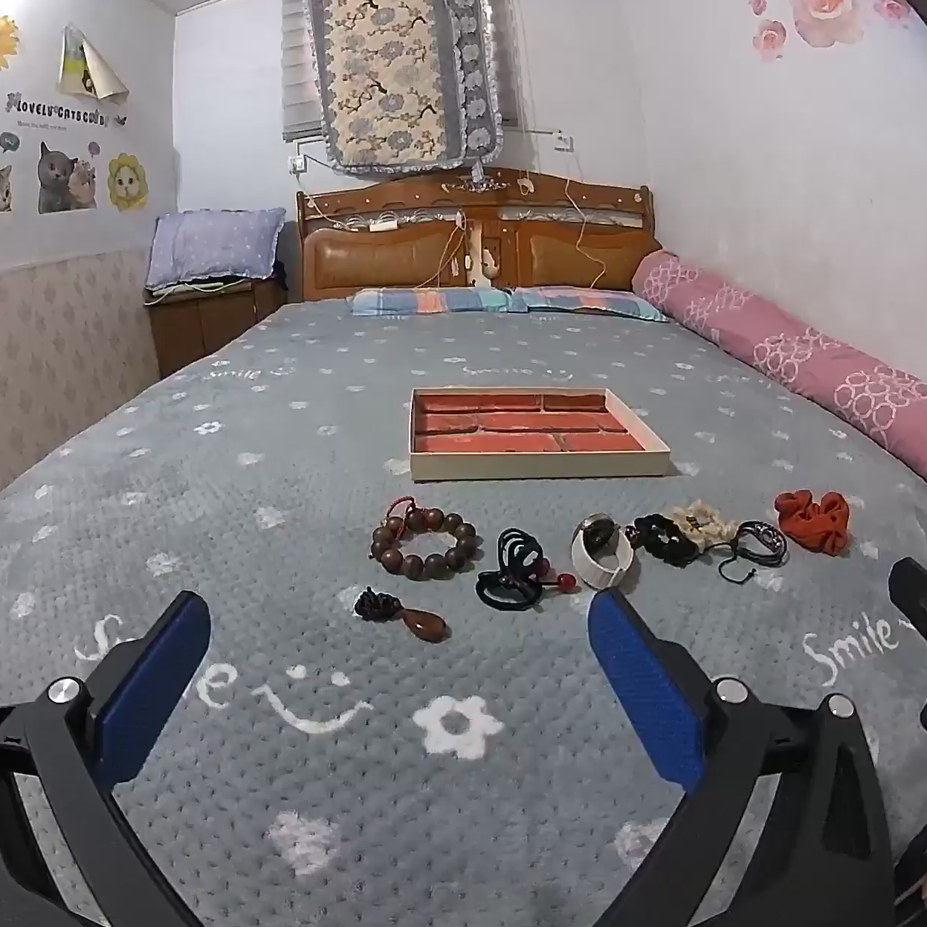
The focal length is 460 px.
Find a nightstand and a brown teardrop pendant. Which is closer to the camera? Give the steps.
Nightstand: at (195, 323), depth ~ 195.0 cm
Brown teardrop pendant: at (427, 628), depth ~ 32.7 cm
Depths: 32.7 < 195.0
Closer: brown teardrop pendant
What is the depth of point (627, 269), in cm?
183.3
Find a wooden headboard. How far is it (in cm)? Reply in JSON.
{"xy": [517, 232], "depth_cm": 193.5}
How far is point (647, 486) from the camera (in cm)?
49.9
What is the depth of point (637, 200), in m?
1.832
